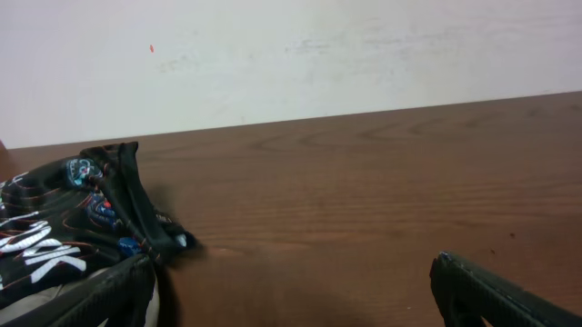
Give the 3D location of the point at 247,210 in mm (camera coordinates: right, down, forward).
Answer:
(-59, 60, 382)

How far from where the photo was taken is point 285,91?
0.588 metres

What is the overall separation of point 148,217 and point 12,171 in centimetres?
44.5

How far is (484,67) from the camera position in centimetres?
59.3

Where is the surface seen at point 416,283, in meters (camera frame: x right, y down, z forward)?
(0.114, 0.111, 0.273)

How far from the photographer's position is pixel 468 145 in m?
0.478

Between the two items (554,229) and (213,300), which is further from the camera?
(554,229)

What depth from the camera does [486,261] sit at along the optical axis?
0.943 feet

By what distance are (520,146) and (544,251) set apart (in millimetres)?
233

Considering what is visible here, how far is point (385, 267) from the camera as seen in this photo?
0.291 metres

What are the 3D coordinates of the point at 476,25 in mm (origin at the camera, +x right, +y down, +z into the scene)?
(346, -262, 552)

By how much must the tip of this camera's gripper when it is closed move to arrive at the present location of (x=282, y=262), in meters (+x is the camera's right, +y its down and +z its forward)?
(-0.011, 0.068, 0.210)

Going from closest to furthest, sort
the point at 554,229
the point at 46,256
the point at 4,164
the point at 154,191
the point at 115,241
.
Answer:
the point at 46,256 → the point at 115,241 → the point at 554,229 → the point at 154,191 → the point at 4,164

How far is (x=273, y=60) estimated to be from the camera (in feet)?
1.830

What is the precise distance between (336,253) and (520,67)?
58.7 cm

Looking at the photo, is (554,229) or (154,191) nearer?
(554,229)

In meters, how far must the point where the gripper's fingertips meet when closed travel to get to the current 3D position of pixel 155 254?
0.212

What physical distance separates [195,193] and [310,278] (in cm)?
22.0

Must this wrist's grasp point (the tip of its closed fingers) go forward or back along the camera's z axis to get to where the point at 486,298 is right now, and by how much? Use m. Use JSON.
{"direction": "back", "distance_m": 0.025}

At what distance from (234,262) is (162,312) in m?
0.079

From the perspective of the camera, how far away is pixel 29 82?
548mm

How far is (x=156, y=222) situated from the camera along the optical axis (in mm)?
273

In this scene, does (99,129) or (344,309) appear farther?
(99,129)

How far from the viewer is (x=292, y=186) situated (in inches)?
16.47

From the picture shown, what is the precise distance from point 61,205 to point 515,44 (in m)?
0.767

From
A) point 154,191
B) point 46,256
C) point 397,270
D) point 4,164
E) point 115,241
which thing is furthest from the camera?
point 4,164

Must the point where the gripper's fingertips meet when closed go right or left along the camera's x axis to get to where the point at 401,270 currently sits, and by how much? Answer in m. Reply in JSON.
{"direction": "right", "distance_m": 0.106}
